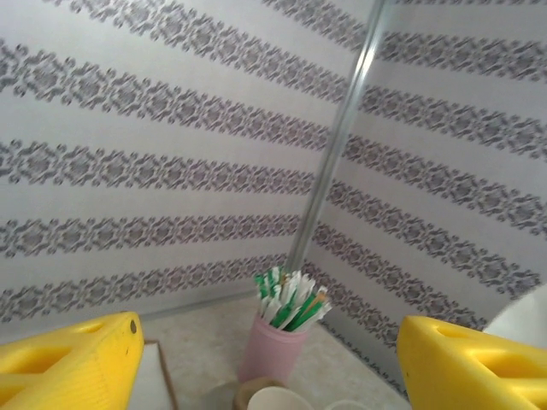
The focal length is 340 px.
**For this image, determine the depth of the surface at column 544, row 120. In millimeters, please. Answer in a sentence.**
The surface at column 544, row 120 has a depth from the camera of 624 mm.

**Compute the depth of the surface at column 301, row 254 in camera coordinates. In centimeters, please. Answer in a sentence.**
The range from the camera to the surface at column 301, row 254 is 105.3 cm.

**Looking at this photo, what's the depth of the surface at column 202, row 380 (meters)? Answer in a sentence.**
In this image, the depth of the surface at column 202, row 380 is roughly 0.648 m.

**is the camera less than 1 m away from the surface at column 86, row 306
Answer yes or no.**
yes

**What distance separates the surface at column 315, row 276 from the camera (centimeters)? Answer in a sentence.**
From the lens, the surface at column 315, row 276 is about 102.9 cm away.

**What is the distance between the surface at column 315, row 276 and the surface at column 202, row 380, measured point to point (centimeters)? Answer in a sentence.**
Measured in 3D, the distance from the surface at column 315, row 276 to the surface at column 202, row 380 is 48.5 cm.

